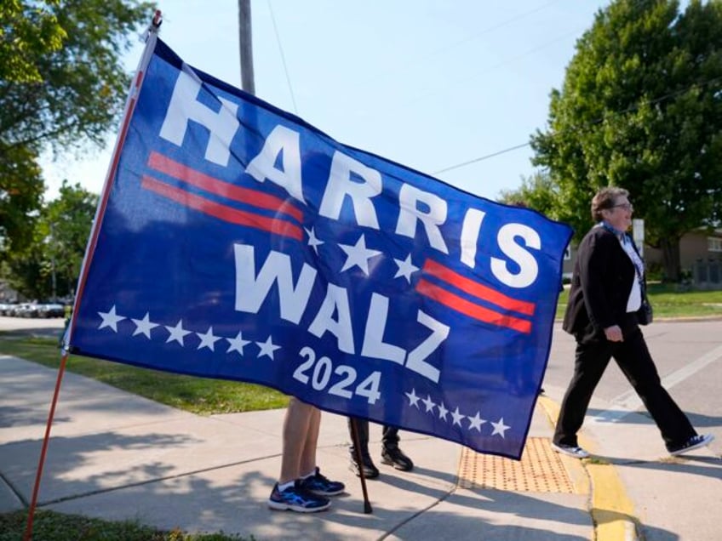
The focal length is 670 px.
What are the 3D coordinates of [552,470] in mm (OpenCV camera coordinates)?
(1323, 1382, 4641)

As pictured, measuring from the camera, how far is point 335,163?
3.57 m

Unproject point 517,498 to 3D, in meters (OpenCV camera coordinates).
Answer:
(0.93, 1.37, 4.02)

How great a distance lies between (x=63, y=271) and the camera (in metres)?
70.2

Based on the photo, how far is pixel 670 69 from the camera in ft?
101

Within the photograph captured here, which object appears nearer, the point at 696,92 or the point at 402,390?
the point at 402,390

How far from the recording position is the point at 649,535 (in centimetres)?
343

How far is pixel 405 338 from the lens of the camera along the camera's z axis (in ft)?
11.5

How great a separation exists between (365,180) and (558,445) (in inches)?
105

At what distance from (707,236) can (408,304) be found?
1941 inches

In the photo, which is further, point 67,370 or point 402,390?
point 67,370

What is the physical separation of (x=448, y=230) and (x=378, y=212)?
0.41 meters

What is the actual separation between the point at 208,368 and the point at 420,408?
112 cm

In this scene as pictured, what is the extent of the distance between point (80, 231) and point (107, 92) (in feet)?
111

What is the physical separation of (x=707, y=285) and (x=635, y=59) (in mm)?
11234

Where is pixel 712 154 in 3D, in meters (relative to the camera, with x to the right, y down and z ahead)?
(15.57, -5.15, 29.86)

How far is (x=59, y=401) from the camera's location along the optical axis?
6949 mm

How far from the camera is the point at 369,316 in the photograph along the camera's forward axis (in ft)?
11.4

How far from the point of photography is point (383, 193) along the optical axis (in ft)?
12.0

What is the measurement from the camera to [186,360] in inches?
121

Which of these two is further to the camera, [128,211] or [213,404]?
[213,404]

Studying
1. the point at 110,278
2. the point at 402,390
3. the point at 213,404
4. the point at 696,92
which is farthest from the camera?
the point at 696,92

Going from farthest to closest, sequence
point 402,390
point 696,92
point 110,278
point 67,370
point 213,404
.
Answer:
point 696,92
point 67,370
point 213,404
point 402,390
point 110,278
